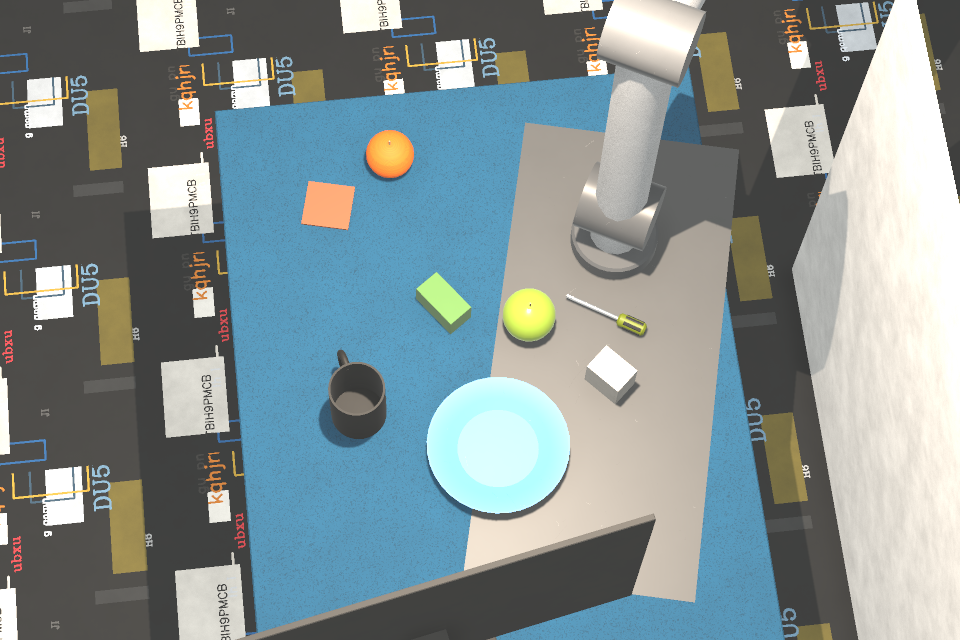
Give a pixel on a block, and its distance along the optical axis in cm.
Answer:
(610, 374), 314.4 cm

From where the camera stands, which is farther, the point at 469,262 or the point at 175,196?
the point at 175,196

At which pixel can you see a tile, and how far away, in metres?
(328, 205), 3.285 metres

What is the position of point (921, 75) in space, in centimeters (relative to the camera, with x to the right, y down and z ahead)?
(62.8, -34.8, 320.1)

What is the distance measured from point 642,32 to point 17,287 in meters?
1.881

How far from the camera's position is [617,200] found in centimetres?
306.2

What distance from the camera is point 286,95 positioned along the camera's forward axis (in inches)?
170.96

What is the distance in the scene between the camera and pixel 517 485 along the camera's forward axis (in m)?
3.131

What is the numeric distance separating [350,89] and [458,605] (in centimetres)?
185.0

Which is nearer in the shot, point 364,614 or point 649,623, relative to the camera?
point 364,614

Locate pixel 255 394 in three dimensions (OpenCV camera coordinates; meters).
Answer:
(-0.317, 0.105, 3.179)

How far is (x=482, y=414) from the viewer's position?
3.170 m

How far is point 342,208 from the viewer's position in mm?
3284

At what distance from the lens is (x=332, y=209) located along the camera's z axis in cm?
328.3

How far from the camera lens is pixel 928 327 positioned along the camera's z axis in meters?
3.282

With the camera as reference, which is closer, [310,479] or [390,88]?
[310,479]

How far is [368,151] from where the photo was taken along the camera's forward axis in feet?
10.726

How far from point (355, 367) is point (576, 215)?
37.4 centimetres

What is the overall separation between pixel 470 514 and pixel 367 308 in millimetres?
341
